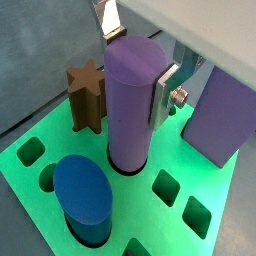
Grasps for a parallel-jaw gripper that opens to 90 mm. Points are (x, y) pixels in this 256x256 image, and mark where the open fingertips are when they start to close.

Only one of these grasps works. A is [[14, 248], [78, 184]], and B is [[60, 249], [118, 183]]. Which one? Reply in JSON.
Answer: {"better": "B", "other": "finger_hits_object"}

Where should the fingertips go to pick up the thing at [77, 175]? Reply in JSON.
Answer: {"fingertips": [[56, 234], [111, 179]]}

